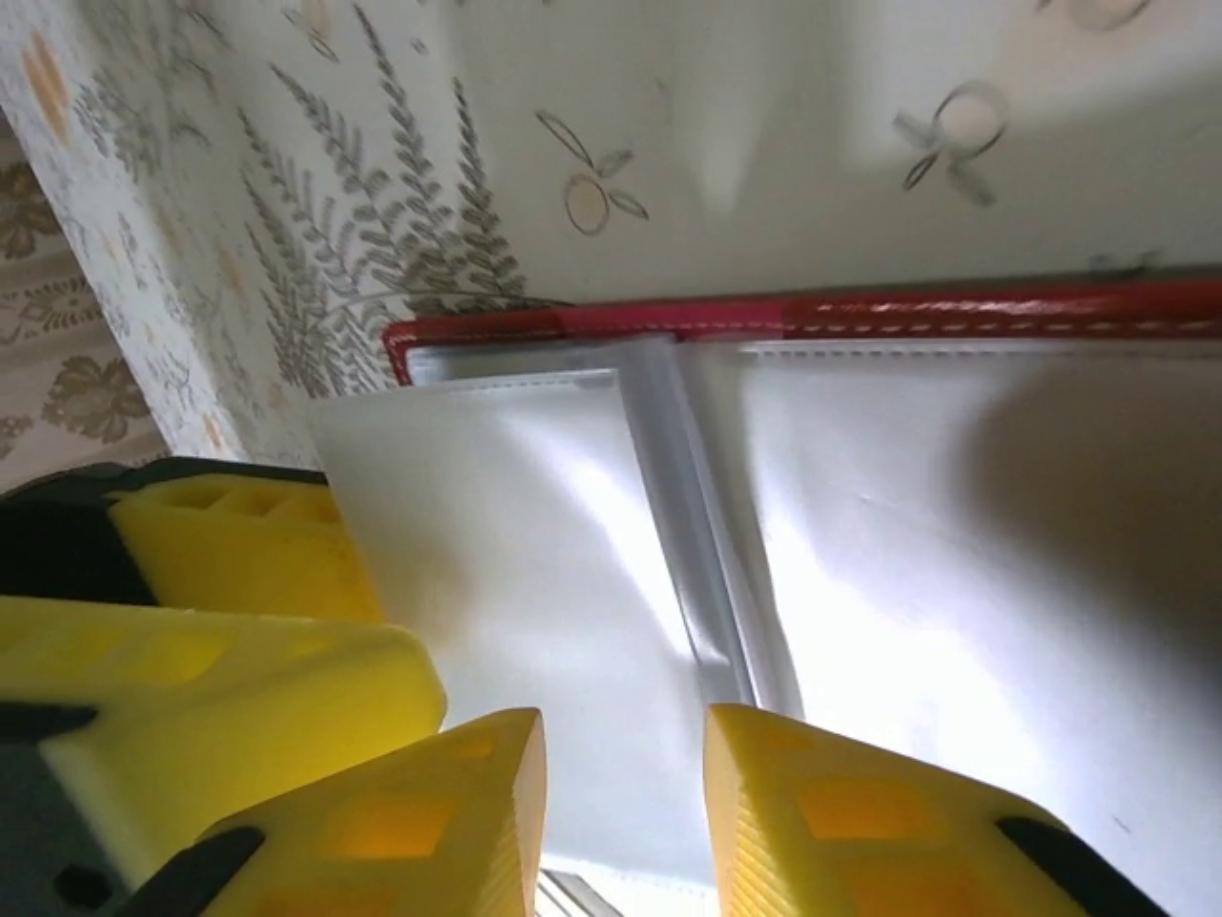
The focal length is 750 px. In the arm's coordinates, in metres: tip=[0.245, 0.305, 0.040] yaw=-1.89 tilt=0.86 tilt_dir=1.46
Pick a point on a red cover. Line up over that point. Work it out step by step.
Red cover: at (1131, 306)
Spot straight below the gripper: (724, 663)
Error right in the image ≈ 0.029 m
Error up in the image ≈ 0.058 m
Image right, in the arm's axes = (cos(yaw), sin(yaw)) = (cos(-1.89), sin(-1.89)) = (-0.314, -0.949)
Image up, in the arm's axes = (-sin(yaw), cos(yaw)) = (0.949, -0.314)
Move = error right × image right + error up × image up = 0.029 × (-0.314, -0.949) + 0.058 × (0.949, -0.314) = (0.046, -0.046) m
Goal = tip + move = (0.245, 0.305) + (0.046, -0.046) = (0.291, 0.259) m
Distance to move = √(0.046² + (-0.046)²) = 0.065 m
Already lined up (within 0.02 m)? 0.065 ≥ 0.02, so no
